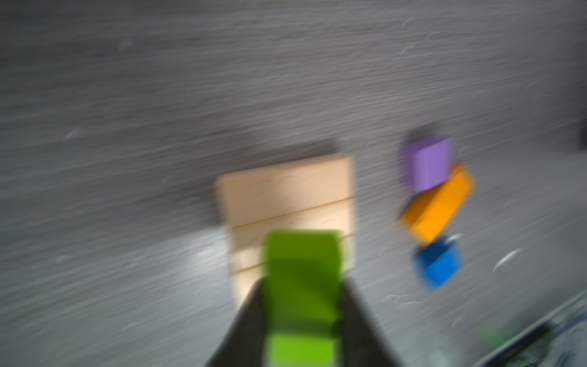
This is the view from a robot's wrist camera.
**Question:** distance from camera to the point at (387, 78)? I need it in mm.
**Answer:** roughly 133mm

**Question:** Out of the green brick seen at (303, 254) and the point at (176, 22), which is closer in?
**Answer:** the green brick seen at (303, 254)

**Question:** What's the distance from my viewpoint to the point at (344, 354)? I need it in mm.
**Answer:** roughly 61mm

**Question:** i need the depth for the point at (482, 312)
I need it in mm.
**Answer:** roughly 249mm

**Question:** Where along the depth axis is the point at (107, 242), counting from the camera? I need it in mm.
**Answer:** roughly 102mm

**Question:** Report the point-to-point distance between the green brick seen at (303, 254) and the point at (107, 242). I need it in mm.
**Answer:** roughly 103mm

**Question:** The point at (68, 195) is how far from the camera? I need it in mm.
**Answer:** roughly 93mm

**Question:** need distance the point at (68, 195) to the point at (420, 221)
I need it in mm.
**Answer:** roughly 206mm

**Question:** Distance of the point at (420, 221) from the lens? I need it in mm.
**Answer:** roughly 154mm

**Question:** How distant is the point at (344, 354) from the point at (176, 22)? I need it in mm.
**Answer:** roughly 136mm

